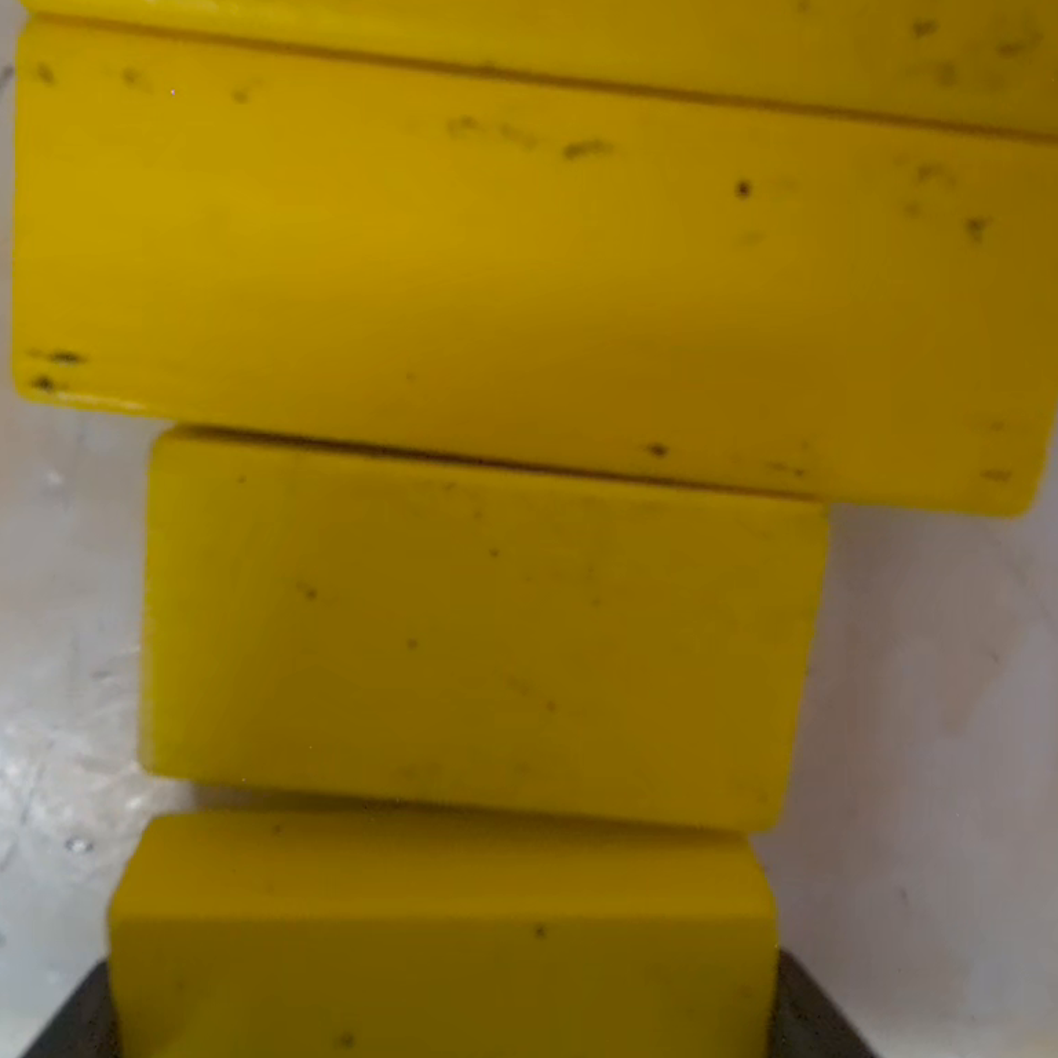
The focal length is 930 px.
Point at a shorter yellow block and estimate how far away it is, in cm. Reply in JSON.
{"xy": [411, 628], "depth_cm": 8.6}
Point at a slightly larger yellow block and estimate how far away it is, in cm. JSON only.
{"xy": [338, 250], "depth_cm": 7.8}
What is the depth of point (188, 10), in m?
0.07
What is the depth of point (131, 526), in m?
0.10
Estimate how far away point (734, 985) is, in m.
0.09
